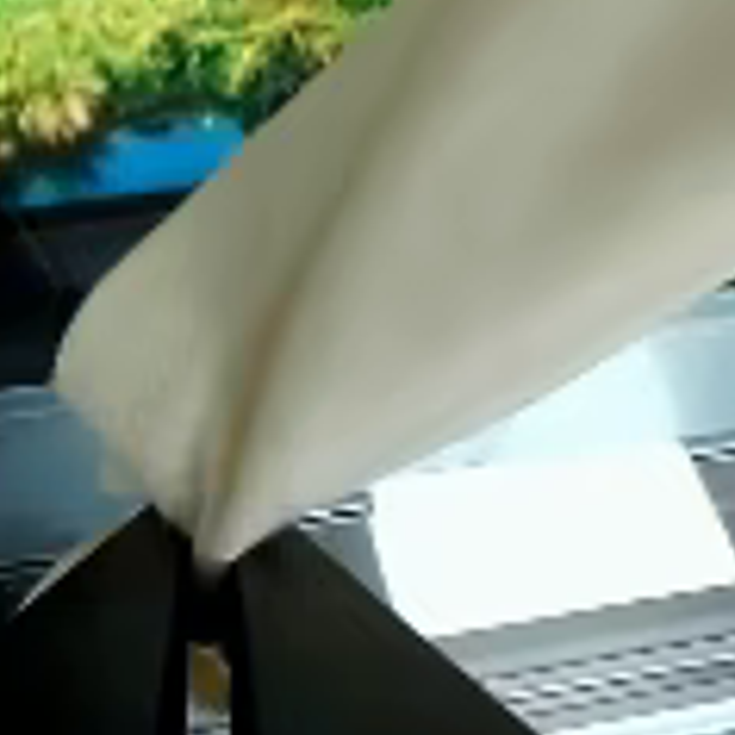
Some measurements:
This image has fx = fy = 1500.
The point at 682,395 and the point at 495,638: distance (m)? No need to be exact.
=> ~0.07 meters
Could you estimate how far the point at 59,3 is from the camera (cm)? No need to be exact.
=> ~25 centimeters
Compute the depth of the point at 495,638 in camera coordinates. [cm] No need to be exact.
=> ~33 centimeters
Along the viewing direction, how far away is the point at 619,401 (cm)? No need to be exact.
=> ~31 centimeters
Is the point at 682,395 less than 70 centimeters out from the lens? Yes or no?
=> Yes
